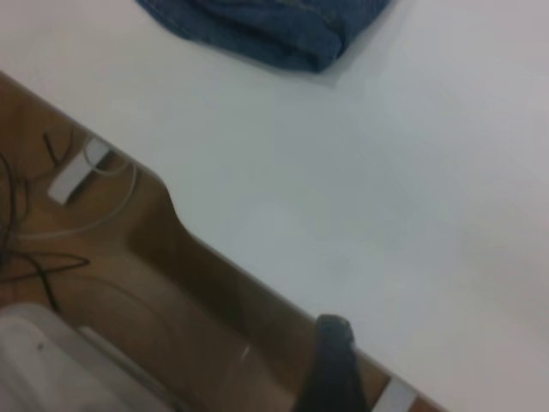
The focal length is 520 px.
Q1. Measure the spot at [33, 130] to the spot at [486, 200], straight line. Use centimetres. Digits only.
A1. 131.1

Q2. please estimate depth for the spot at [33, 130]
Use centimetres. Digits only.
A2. 142.2

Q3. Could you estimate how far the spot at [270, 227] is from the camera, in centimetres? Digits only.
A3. 41.8

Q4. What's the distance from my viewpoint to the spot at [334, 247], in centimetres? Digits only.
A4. 40.7

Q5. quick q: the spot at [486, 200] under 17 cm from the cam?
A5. no

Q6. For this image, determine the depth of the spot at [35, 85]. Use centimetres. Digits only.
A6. 48.9

